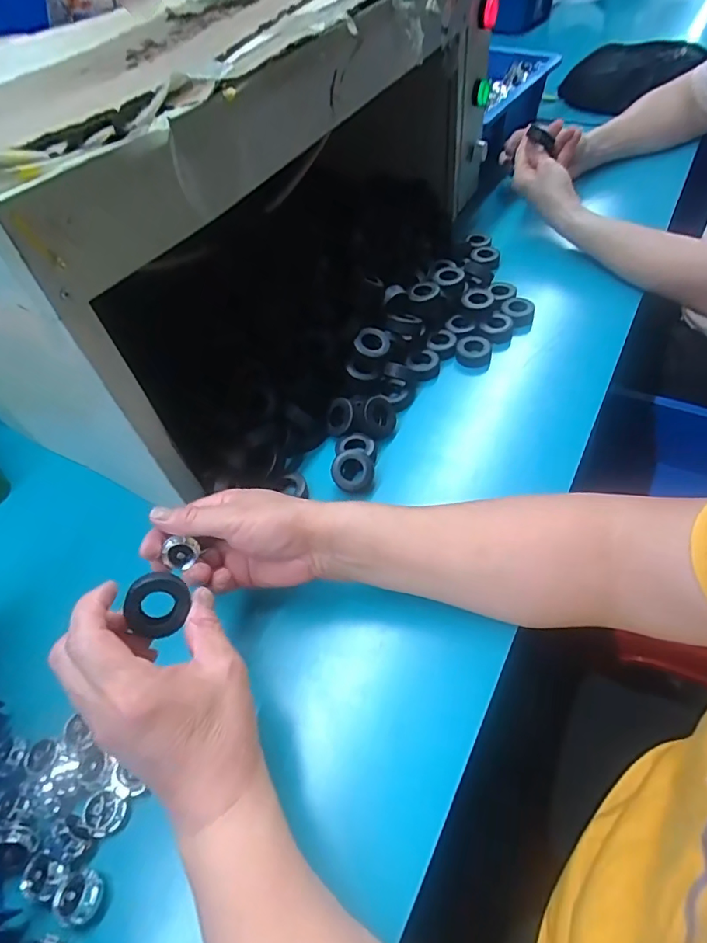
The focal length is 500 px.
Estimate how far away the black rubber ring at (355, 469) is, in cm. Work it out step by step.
Edge pixels: (353, 449), (353, 495)
Real size ≈ 4.0 cm
Apparent size = 495 − 449 = 46 px
Distance = focal length × real size / apparent size = 500 × 4.0 / 46 = 43.5 cm
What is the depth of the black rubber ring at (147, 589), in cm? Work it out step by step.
Edge pixels: (153, 571), (153, 640)
Real size ≈ 4.2 cm
Apparent size = 640 − 571 = 69 px
Distance = focal length × real size / apparent size = 500 × 4.2 / 69 = 30.4 cm
